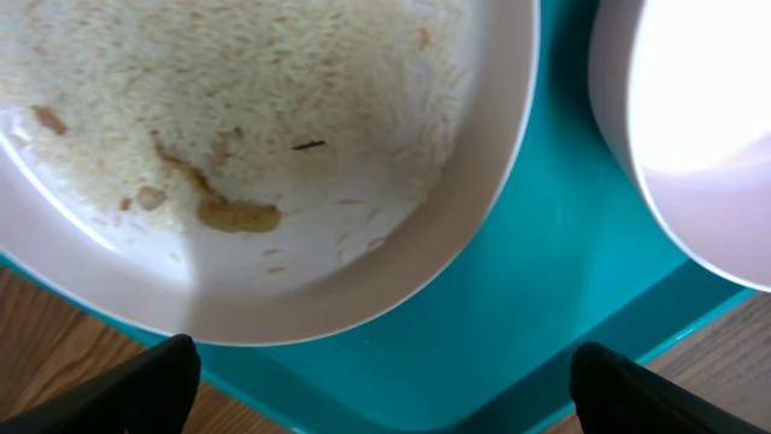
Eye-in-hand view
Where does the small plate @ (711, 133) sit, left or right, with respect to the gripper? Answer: right
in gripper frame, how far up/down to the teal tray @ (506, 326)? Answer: 42 millimetres down
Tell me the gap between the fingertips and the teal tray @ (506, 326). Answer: 89 millimetres
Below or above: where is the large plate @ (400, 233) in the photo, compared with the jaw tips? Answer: above
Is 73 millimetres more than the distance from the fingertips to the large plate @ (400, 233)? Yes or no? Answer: yes
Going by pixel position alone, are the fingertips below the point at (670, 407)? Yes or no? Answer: no
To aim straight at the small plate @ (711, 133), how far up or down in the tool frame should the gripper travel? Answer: 41 millimetres up
